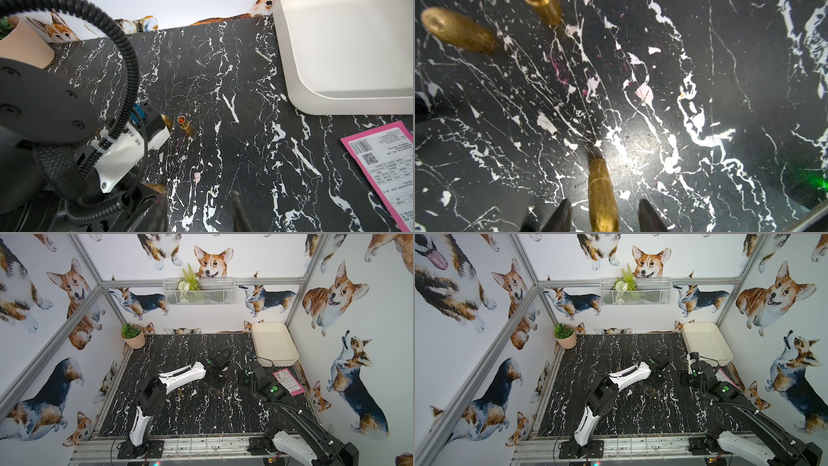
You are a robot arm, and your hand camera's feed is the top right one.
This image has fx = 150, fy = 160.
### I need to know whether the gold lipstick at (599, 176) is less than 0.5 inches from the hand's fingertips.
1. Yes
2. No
2

